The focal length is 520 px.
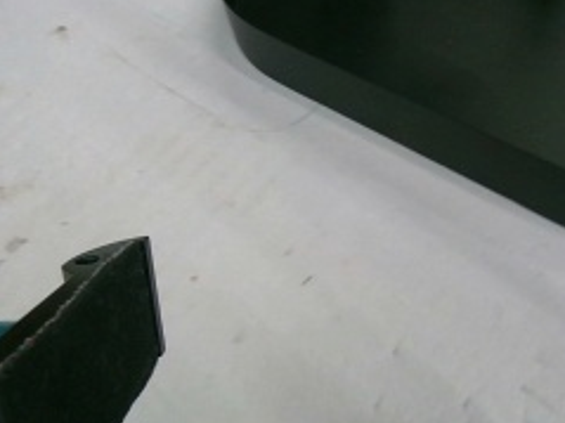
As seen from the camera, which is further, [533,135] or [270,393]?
[533,135]

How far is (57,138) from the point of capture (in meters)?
0.260

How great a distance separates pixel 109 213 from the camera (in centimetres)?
22.6

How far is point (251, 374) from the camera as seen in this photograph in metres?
0.176

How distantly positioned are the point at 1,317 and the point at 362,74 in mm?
184

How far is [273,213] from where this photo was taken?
21.3 cm

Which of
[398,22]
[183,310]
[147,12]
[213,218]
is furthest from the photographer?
[147,12]

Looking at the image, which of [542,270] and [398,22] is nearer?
[542,270]

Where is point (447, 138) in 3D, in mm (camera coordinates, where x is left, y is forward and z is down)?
(-64, 193, -28)

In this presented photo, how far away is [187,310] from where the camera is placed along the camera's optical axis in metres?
0.195

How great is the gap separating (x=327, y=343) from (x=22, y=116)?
0.644 feet

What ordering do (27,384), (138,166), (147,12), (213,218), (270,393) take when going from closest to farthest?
(27,384) < (270,393) < (213,218) < (138,166) < (147,12)

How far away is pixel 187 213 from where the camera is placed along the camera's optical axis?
0.220 metres

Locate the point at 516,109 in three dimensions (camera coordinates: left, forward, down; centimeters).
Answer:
(-10.3, 21.6, -4.5)

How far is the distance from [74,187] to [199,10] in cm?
12.6

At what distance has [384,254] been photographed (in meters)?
0.193

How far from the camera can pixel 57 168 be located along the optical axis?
0.248 metres

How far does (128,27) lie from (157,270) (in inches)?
6.29

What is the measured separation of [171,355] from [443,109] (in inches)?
5.99

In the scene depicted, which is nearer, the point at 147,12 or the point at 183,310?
the point at 183,310

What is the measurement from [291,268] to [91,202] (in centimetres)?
9.5

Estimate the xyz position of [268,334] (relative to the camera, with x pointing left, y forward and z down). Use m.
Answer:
(0.005, 0.183, 0.044)

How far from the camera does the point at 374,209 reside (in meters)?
0.205
